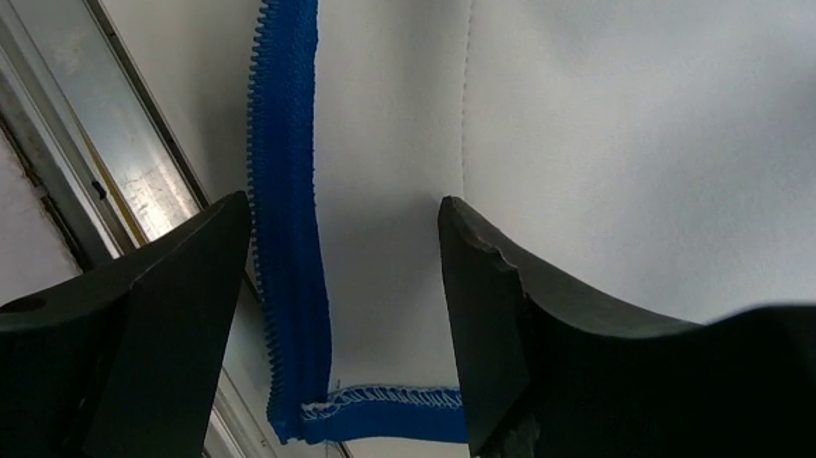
**Question:** If the metal rail near (72, 86) had been mistakenly moved to exactly where the zipper tape near (284, 156) is, which way would it need to go back in the image, right or left?
**Answer:** left

**Question:** With the photo rotated by one half turn, is the metal rail near (72, 86) to the left or right of the zipper tape near (284, 156)?
**Answer:** right

